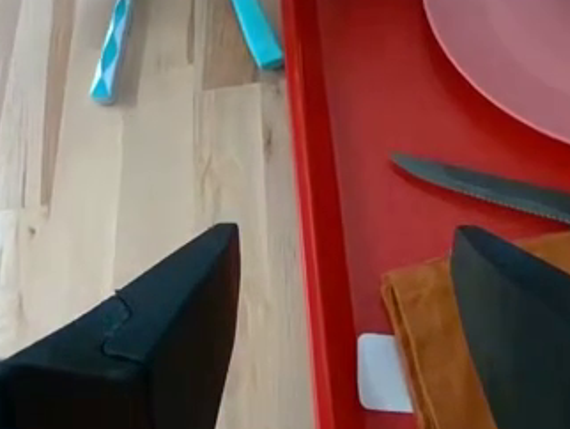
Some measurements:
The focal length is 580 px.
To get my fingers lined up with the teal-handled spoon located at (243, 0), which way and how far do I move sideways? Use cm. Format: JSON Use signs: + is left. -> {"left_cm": 5.2}
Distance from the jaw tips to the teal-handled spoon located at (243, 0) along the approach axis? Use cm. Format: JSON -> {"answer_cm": 30.4}
